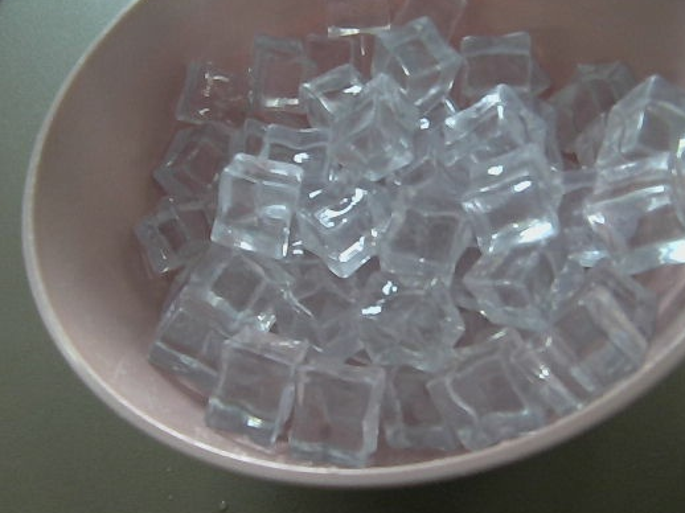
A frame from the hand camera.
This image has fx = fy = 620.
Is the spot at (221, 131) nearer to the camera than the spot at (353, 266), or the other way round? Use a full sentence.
For the spot at (353, 266) versus the spot at (221, 131), closer to the camera is the spot at (353, 266).
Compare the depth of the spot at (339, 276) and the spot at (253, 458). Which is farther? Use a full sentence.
Checking the spot at (339, 276) against the spot at (253, 458), the farther from the camera turns out to be the spot at (339, 276).
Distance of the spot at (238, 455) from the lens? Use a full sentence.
From the look of it, the spot at (238, 455) is 14.7 centimetres from the camera.
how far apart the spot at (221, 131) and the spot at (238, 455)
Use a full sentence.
In the real scene, the spot at (221, 131) and the spot at (238, 455) are separated by 12.3 centimetres, point to point.
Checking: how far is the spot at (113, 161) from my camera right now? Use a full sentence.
Measured from the camera, the spot at (113, 161) is 21.6 centimetres away.
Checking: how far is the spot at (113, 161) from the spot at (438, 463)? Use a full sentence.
The distance separating the spot at (113, 161) and the spot at (438, 463) is roughly 15.1 centimetres.
